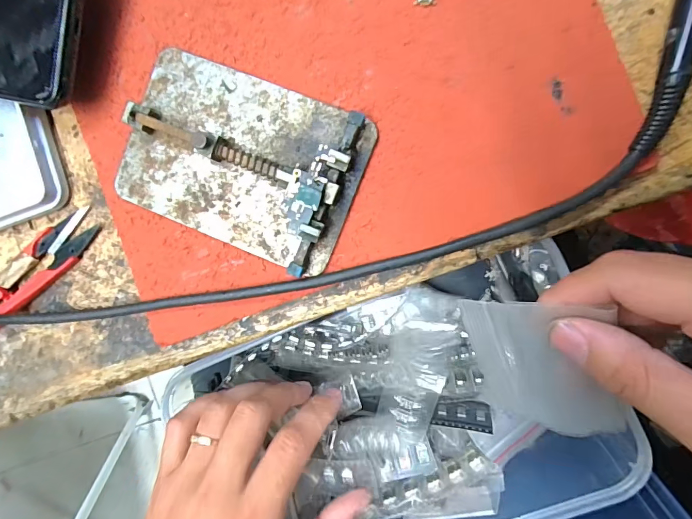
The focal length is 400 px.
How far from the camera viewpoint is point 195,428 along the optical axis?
23.5cm

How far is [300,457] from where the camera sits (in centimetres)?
21.2

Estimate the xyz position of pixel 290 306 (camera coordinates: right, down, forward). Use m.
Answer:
(-0.028, 0.024, 0.206)

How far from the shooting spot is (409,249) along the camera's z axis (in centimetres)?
19.3

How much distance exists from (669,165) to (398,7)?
0.473 feet

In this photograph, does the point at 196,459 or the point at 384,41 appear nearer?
the point at 384,41

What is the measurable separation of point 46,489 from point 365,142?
4.418 feet

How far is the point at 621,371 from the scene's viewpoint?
148mm

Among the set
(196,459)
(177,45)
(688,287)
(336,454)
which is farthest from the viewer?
(336,454)

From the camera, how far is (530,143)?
0.18 metres

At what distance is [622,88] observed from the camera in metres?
0.18

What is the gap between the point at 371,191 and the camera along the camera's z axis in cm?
19.5

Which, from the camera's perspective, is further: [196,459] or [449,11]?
[196,459]

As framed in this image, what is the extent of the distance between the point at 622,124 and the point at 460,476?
22.2 cm

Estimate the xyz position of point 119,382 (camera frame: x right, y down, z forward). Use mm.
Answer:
(-125, 68, 222)

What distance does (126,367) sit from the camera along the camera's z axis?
8.57 inches

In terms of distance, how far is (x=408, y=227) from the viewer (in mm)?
193

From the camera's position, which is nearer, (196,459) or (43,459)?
(196,459)

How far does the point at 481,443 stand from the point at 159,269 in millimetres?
222

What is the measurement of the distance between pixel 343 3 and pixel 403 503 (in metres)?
0.29

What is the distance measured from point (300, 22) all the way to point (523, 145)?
12.2 cm

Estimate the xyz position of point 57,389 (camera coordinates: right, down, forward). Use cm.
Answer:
(-16.0, 7.2, 22.2)

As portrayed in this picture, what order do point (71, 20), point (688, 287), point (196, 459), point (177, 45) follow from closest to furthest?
point (688, 287), point (71, 20), point (177, 45), point (196, 459)
